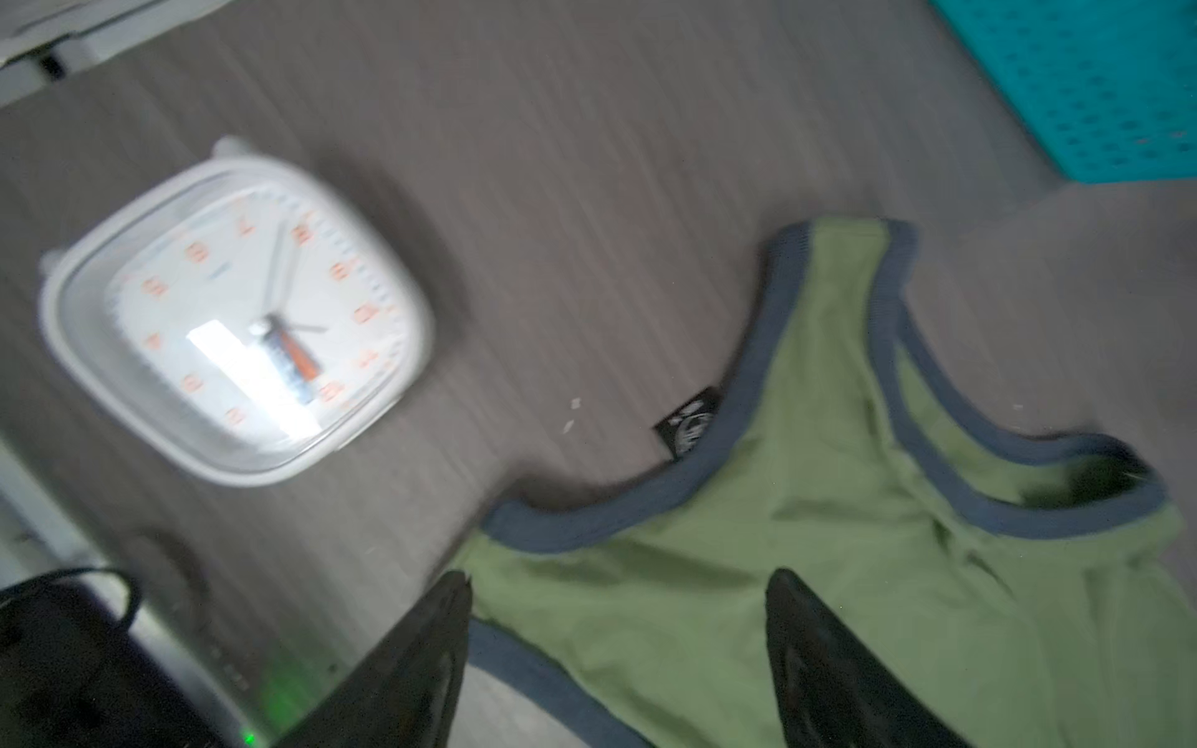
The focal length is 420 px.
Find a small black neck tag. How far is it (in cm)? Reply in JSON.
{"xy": [679, 429], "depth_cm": 21.5}
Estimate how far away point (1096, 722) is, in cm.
27.5
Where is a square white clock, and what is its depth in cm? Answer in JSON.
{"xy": [239, 318], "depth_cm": 14.2}
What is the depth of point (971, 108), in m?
0.25
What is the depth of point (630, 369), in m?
0.21
